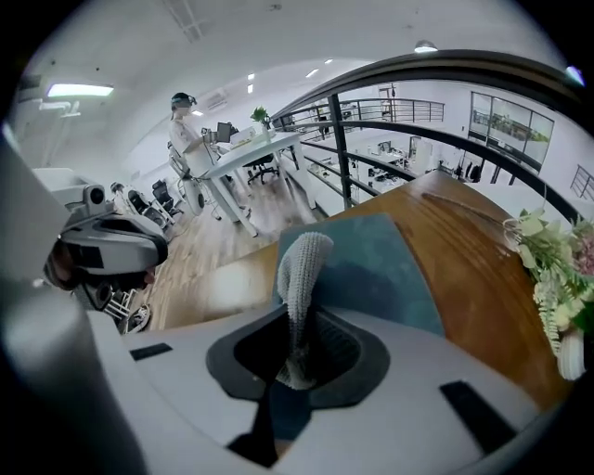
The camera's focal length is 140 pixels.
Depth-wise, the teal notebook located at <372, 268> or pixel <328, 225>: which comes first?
Of the teal notebook located at <372, 268> and pixel <328, 225>, nearest the camera position is the teal notebook located at <372, 268>.

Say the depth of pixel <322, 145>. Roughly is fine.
The estimated depth of pixel <322, 145> from the camera is 962 mm.

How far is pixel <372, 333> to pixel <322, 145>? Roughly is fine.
The straight-line distance between pixel <372, 333> and pixel <322, 145> is 1178 mm.

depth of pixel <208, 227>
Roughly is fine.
In camera coordinates, pixel <208, 227> has a depth of 1966 mm.

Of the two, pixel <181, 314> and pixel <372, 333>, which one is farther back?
Depth comparison of pixel <181, 314> and pixel <372, 333>: the farther is pixel <181, 314>.

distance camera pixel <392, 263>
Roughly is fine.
The distance between the lens and pixel <392, 263> is 118 mm.

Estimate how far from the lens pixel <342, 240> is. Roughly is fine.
The range from the camera to pixel <342, 240> is 153 mm.

